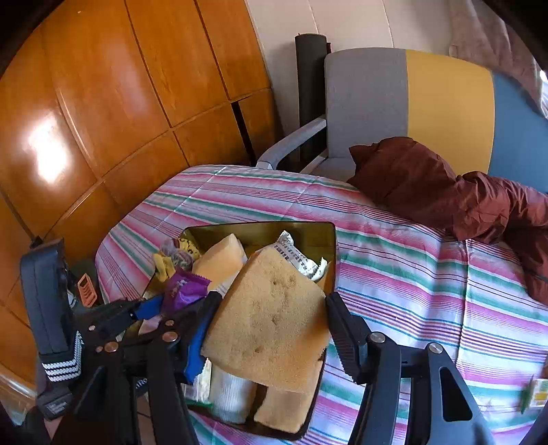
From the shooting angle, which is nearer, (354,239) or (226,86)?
(354,239)

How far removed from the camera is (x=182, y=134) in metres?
0.836

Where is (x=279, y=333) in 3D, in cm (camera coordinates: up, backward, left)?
(-4.5, -9.5, -0.3)

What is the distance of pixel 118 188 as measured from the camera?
67.7 cm

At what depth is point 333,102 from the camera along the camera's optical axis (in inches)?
30.23

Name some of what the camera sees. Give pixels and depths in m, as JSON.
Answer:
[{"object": "purple packet", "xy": [185, 288], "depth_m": 0.168}, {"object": "yellow sponge", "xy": [271, 318], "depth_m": 0.097}]

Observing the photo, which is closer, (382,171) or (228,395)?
(228,395)

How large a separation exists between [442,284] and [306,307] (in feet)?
0.854

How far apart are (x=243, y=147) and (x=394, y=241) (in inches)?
42.61

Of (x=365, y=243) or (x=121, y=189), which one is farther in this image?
(x=121, y=189)

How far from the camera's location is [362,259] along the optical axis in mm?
290

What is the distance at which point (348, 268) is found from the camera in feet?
0.943

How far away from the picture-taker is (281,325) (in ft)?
0.319

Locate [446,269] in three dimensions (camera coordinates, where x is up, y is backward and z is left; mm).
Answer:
(-45, -240, -265)

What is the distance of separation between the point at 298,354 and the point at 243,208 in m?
0.396

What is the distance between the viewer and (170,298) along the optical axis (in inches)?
6.71

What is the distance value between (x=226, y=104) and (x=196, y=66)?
29.0cm

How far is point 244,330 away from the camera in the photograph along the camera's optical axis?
0.088 meters
